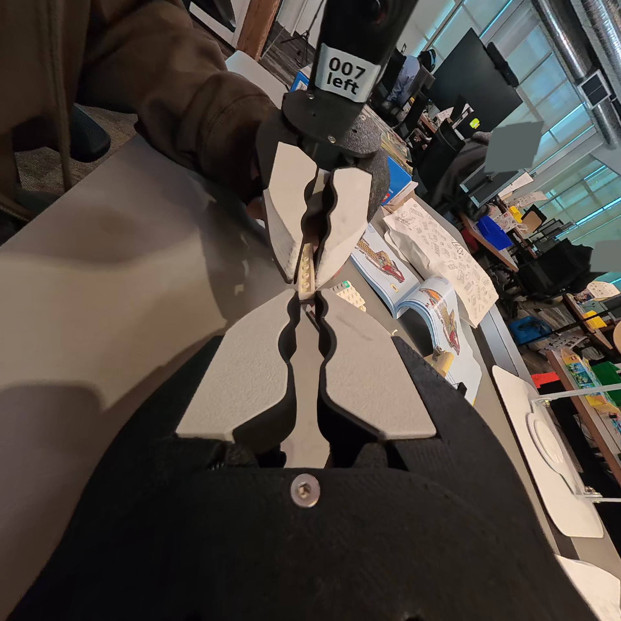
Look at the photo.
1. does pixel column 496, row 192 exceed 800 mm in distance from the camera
Yes
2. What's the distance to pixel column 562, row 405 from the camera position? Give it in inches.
53.7 in
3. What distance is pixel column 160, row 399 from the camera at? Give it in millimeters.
72 mm
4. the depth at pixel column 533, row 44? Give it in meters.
4.623 m
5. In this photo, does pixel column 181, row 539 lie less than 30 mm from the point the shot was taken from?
No
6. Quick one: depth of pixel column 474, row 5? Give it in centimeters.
438.5 cm
